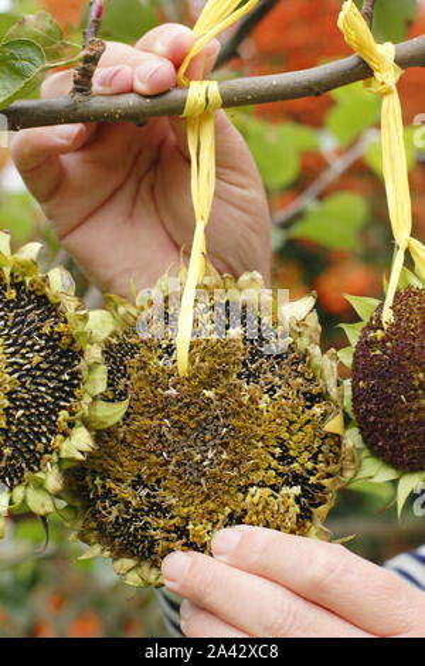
**Can I get the width of the sunflower disc florets at <211, 441> (inches)?**
About 4.6 inches

**Estimate the camera's range to the sunflower disc florets at <211, 441>. Answer in inches.**
About 21.9 inches

